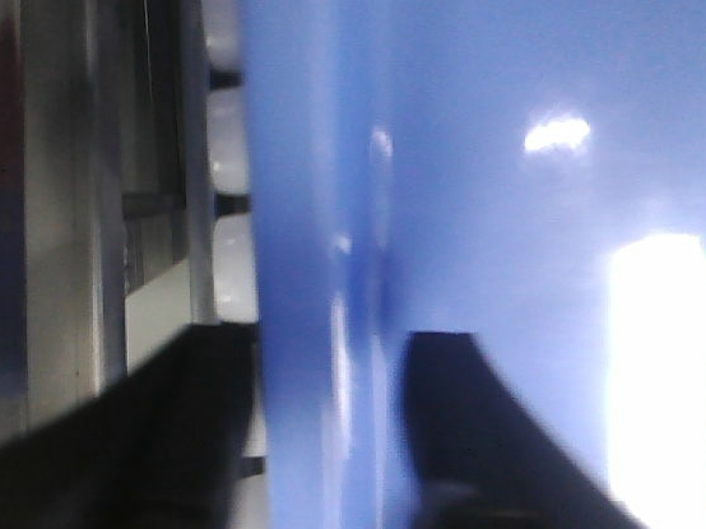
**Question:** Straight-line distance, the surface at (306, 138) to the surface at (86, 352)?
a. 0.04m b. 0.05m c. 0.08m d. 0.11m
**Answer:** d

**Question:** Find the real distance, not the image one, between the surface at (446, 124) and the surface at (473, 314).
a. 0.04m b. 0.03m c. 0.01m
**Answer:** a

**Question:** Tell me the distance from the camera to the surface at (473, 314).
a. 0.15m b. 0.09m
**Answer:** a

